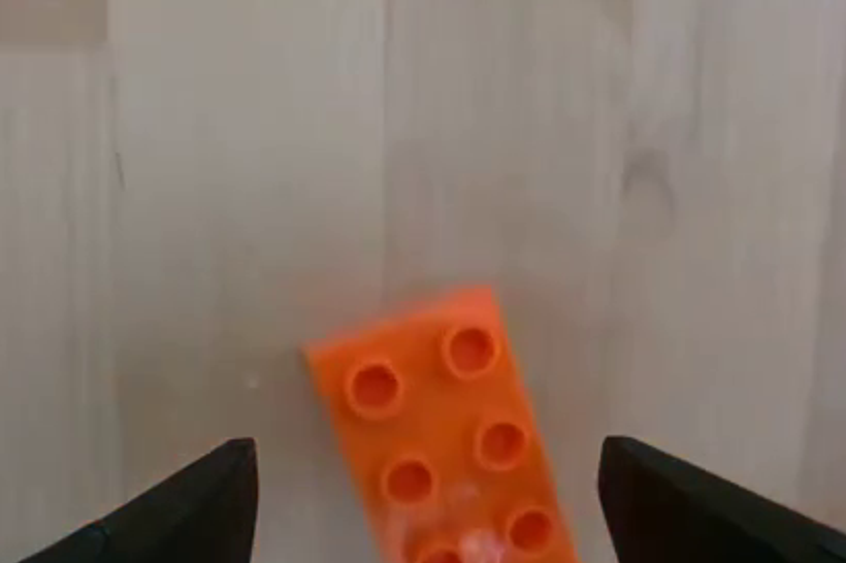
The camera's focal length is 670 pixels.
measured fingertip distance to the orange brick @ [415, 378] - 16 millimetres
